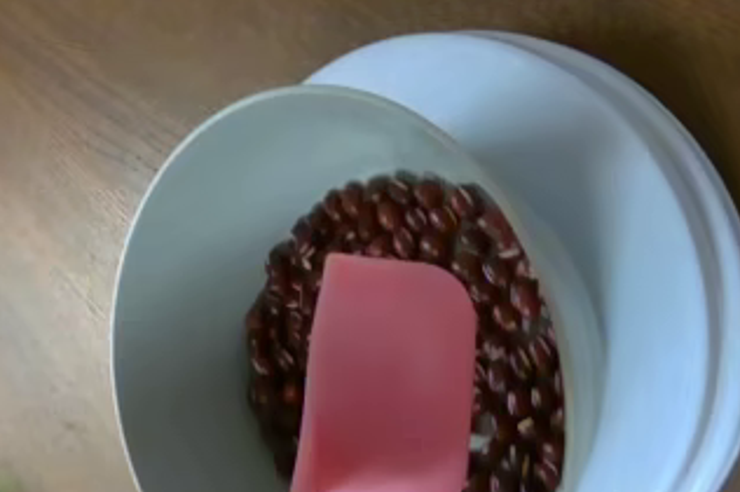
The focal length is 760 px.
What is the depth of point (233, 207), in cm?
18.9
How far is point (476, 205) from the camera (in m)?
0.167
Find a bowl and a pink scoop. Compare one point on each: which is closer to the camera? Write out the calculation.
Bowl: pixel (298, 139), depth ≈ 17.0 cm
Pink scoop: pixel (382, 455), depth ≈ 11.6 cm
Comparison: 11.6 < 17.0
Closer: pink scoop
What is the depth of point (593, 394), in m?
0.145
